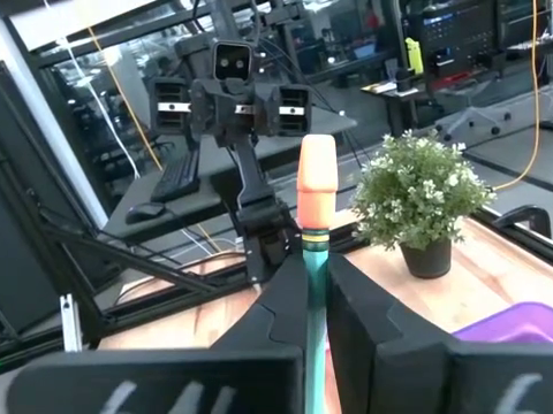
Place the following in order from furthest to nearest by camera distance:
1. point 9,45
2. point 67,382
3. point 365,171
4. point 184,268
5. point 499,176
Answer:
point 9,45 > point 499,176 > point 184,268 > point 365,171 > point 67,382

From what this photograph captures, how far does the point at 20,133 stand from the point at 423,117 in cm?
345.8

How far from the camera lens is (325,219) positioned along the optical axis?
0.10 metres

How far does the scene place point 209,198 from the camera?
1056mm

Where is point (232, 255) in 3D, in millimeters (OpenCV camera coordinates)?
(-96, 106, 814)

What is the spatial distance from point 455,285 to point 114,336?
590 mm

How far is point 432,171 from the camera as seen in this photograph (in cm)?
48.3

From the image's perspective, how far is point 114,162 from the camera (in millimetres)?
3565

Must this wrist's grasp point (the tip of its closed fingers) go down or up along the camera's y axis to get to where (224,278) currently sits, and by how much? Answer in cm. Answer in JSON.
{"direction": "down", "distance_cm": 11.9}

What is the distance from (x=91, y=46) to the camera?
3246 millimetres

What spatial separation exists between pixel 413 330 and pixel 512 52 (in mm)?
2626

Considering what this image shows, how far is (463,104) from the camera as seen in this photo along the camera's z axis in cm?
354.4

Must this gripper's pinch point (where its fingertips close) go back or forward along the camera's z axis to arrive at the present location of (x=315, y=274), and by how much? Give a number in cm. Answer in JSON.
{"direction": "back", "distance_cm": 2.0}

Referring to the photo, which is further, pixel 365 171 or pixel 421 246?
pixel 365 171

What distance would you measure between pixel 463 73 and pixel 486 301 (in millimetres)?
2053

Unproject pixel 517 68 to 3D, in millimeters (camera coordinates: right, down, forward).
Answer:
(1440, -829, 2178)

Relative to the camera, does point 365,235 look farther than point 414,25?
No

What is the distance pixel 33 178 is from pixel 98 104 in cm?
92.7

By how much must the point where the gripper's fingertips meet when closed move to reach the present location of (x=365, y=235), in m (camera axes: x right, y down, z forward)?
(0.112, 0.021, 0.410)

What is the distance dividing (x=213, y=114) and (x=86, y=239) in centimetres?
35.7

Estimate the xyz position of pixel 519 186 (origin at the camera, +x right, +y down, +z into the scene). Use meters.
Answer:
(1.538, -0.128, 2.323)

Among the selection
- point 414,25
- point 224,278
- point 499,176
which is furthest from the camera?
point 499,176

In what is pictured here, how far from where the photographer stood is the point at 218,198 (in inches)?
41.14

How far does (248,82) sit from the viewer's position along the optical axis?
0.45 meters

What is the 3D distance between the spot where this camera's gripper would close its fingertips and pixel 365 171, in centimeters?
45.4

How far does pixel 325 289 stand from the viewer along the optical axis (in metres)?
0.09
